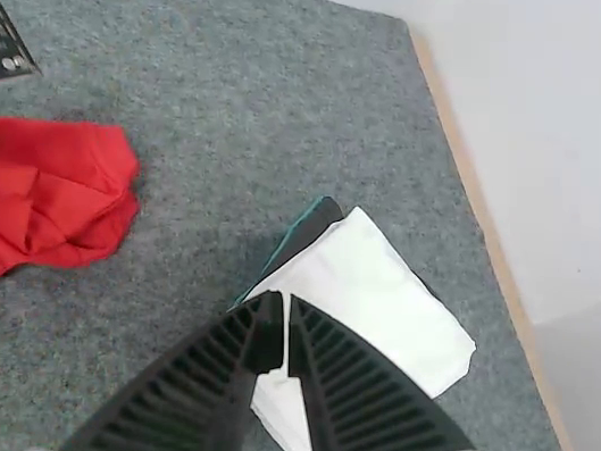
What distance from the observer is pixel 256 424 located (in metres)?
0.362

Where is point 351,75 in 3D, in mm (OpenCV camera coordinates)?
(57, -166, 566)

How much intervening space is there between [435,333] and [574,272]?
0.669ft

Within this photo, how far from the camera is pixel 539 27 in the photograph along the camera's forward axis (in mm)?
511

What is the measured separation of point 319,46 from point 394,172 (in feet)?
0.536

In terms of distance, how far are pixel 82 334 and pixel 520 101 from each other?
469 mm

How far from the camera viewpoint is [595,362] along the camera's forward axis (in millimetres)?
480

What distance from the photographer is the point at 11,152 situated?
1.145 feet

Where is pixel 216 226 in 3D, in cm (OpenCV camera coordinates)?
(-6.7, 0.1, 41.3)

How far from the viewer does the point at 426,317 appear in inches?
15.17

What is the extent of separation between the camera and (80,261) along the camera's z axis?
1.146ft

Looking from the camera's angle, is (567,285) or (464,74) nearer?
(567,285)

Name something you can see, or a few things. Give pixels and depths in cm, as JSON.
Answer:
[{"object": "dark green shirt", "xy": [306, 222], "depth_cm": 41.5}, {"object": "folded white shirt", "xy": [381, 308], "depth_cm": 37.9}]

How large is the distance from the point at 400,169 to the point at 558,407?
28.5 cm

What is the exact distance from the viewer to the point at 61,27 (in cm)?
42.5

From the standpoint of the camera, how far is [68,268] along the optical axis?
0.350m

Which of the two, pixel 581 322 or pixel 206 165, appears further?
pixel 581 322

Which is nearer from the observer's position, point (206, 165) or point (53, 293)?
point (53, 293)
